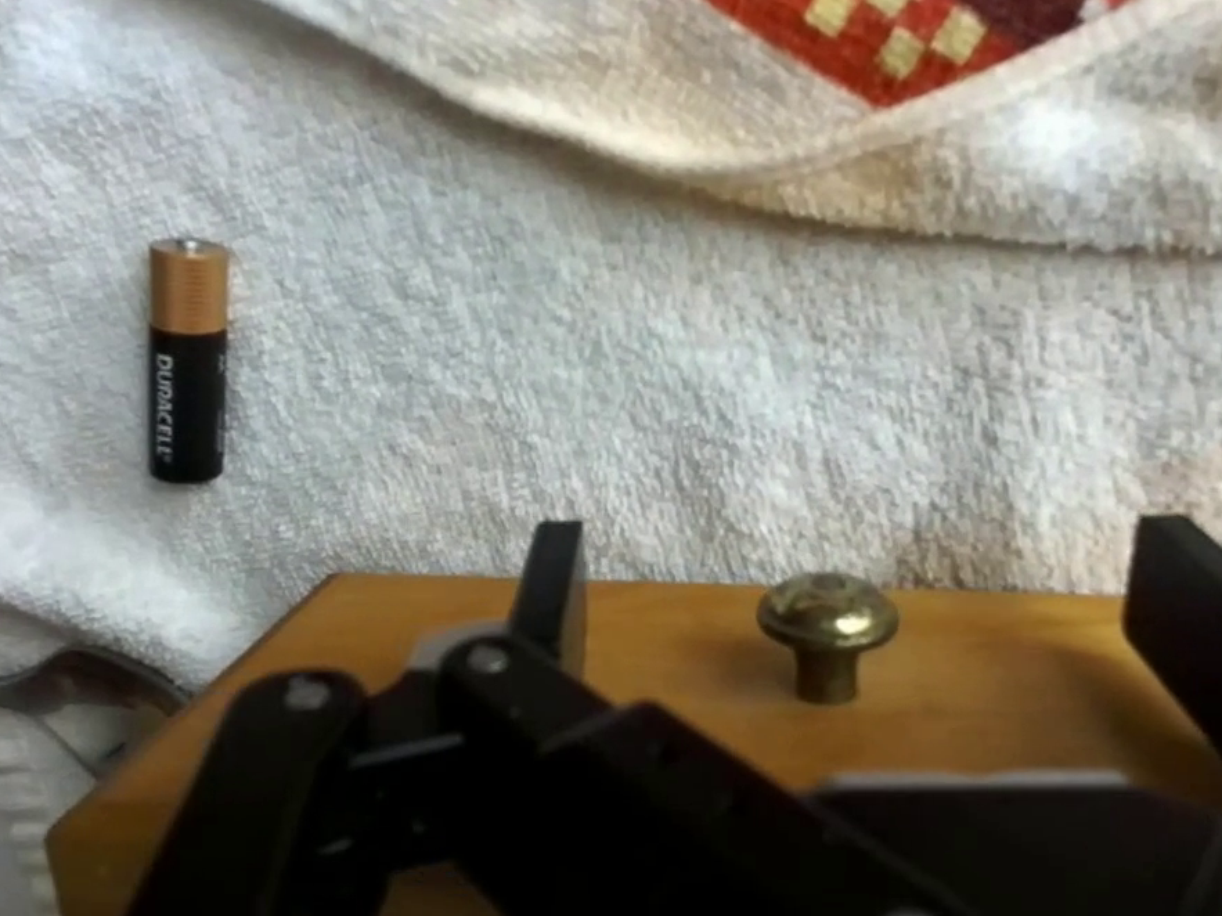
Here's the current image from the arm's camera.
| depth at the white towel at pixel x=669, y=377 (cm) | 19 |
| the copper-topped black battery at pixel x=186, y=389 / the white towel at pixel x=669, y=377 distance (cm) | 10 |
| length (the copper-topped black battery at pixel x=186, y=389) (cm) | 5 |
